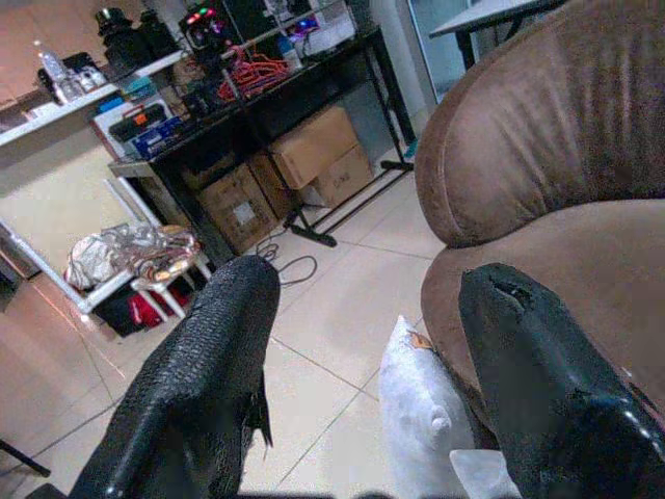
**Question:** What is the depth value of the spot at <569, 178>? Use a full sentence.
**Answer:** From the viewpoint of this photo, the spot at <569, 178> is 834 mm away.

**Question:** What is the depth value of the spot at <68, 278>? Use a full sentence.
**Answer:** From the viewpoint of this photo, the spot at <68, 278> is 1928 mm away.

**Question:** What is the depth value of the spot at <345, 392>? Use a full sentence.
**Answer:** From the viewpoint of this photo, the spot at <345, 392> is 1223 mm away.

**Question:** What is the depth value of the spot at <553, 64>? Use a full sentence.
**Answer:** From the viewpoint of this photo, the spot at <553, 64> is 794 mm away.

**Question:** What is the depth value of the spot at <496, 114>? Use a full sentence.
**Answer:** From the viewpoint of this photo, the spot at <496, 114> is 816 mm away.

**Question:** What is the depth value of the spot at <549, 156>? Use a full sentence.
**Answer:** From the viewpoint of this photo, the spot at <549, 156> is 823 mm away.

